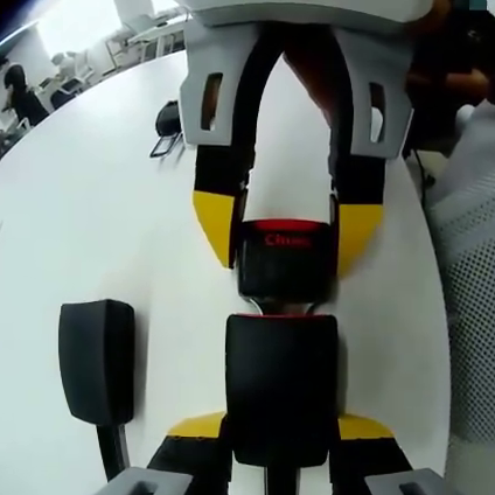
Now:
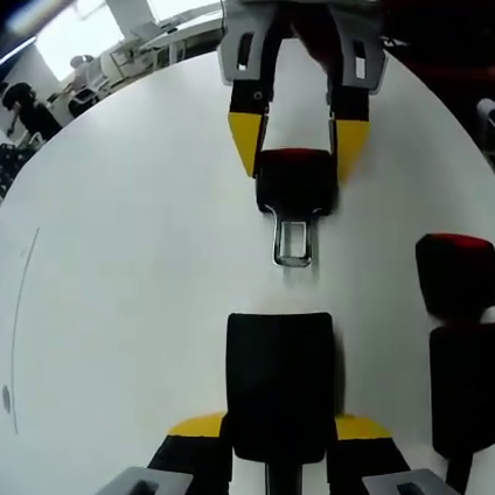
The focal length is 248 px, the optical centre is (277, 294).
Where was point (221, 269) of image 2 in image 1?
[91, 262]
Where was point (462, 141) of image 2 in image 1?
hidden
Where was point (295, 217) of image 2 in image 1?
moved
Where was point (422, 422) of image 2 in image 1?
hidden
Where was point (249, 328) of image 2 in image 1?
moved
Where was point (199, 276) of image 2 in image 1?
[78, 267]
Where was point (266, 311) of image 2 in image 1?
[110, 297]
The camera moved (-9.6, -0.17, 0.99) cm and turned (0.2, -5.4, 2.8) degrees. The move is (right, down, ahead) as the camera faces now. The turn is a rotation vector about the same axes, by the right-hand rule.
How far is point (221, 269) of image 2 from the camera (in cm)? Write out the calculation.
Same point in image 1: (91, 262)
Lens distortion: too large to triangulate
Estimated depth ≈ 15.7 cm
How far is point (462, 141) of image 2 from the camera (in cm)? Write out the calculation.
Same point in image 1: hidden, so can't triangulate
Estimated depth ≈ 16.8 cm
